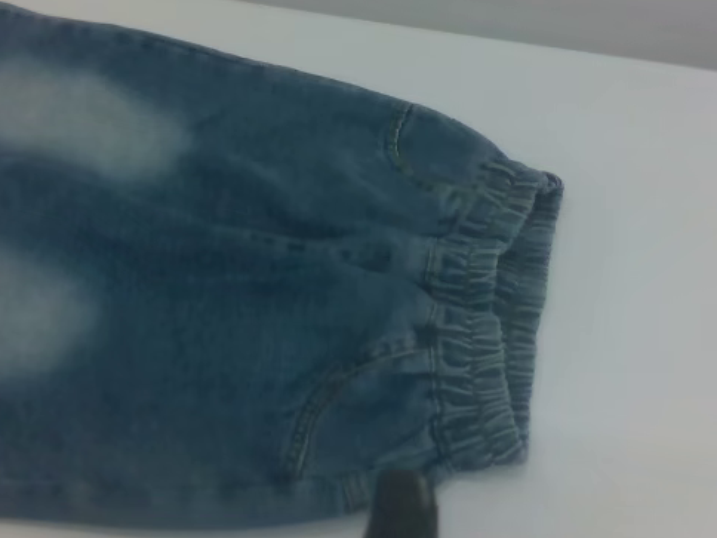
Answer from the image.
Check whether the distance from the camera to the spot at [5, 100] is below 300 mm.
nope

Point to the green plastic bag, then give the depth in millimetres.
green plastic bag not visible

Can you tell me whether the spot at [400, 454] or the spot at [689, 14] is closer to the camera?
spot at [400, 454]

Locate the waistband with one point.
[476, 353]

